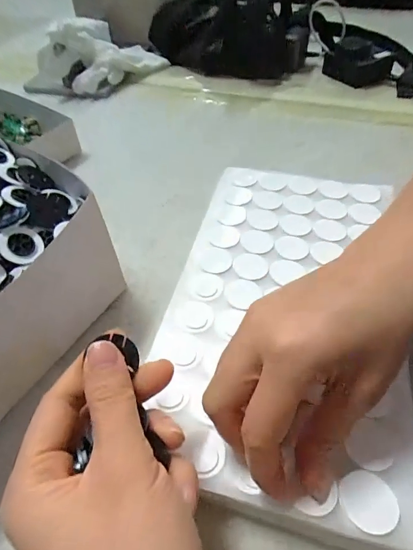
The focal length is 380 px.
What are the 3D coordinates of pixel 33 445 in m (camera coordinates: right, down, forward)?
(-0.073, 0.072, 0.160)

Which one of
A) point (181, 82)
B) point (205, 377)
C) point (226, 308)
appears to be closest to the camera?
point (205, 377)

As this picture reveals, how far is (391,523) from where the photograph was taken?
0.18 metres

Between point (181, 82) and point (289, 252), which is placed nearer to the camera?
point (289, 252)

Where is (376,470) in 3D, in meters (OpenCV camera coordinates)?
(0.090, 0.103, 0.200)

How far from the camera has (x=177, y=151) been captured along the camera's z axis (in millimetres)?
516

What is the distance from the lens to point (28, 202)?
0.859 feet

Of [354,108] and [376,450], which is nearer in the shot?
[376,450]

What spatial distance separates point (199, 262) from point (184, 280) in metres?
0.02

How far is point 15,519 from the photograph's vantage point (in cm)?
14.1

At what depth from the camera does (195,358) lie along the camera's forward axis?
24.8 cm

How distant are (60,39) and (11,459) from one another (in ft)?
1.75

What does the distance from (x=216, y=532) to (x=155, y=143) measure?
0.45 m

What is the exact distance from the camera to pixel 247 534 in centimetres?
20.1

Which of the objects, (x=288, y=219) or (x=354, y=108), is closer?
(x=288, y=219)

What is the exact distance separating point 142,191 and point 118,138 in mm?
78

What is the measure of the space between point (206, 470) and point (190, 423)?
0.03 metres

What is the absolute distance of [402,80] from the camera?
55.4 centimetres

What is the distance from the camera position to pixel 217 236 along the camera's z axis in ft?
1.05

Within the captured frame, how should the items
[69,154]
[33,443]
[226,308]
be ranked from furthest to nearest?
1. [69,154]
2. [226,308]
3. [33,443]

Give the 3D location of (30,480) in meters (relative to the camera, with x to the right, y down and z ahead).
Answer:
(-0.070, 0.082, 0.150)

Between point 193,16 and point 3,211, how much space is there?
1.909ft

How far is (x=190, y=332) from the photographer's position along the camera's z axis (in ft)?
0.86
